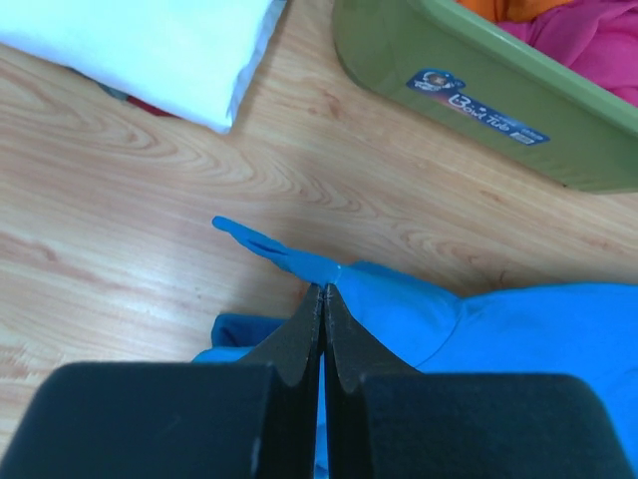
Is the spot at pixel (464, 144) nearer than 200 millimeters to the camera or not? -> No.
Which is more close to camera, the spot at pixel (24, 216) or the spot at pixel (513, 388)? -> The spot at pixel (513, 388).
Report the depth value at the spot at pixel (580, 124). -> Roughly 256 millimeters.
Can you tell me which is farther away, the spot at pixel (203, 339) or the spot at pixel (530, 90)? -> The spot at pixel (203, 339).
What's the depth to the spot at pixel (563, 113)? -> Roughly 251 millimeters.
